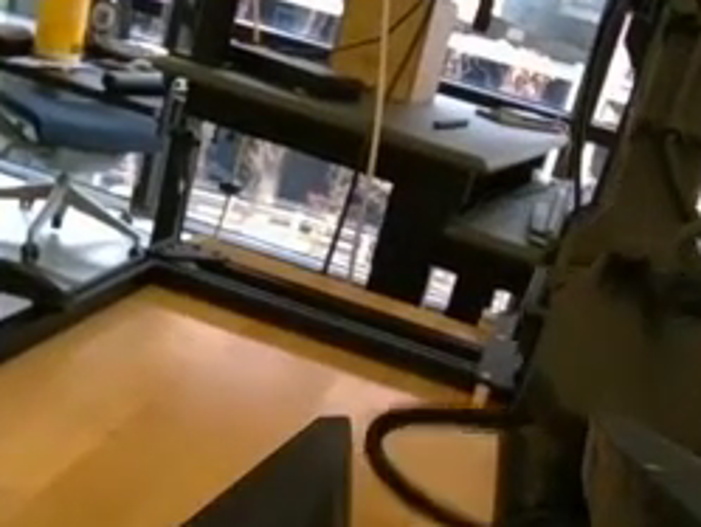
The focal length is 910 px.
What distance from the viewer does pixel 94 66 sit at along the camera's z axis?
2159 millimetres

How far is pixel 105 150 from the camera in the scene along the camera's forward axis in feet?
10.141

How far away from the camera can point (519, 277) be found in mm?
1059

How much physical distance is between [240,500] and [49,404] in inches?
21.16

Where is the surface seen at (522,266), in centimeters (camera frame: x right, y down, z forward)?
(20.0, 0.4, 105.2)

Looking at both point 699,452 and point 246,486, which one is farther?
point 699,452

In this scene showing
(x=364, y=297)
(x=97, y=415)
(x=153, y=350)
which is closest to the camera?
(x=97, y=415)

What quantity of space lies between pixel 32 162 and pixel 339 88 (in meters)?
2.634

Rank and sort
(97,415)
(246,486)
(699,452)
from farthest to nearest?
(97,415), (699,452), (246,486)

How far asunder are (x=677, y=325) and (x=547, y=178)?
1.149m

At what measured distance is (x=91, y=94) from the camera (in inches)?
79.51

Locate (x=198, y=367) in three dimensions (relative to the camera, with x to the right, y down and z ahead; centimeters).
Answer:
(-11.4, 7.9, 69.0)

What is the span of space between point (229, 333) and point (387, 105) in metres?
0.551

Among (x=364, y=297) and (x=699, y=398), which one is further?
(x=364, y=297)

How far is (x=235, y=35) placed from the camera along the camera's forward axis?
4.036 ft

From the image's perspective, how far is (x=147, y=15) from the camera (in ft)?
11.313

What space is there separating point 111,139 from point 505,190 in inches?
81.70

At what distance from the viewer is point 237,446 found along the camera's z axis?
592 millimetres

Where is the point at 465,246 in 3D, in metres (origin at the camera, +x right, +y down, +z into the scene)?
(0.138, -0.019, 1.083)

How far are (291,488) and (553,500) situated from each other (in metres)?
0.228

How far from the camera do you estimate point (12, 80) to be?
9.911 ft

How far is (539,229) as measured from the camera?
3.637 feet

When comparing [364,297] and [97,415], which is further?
[364,297]
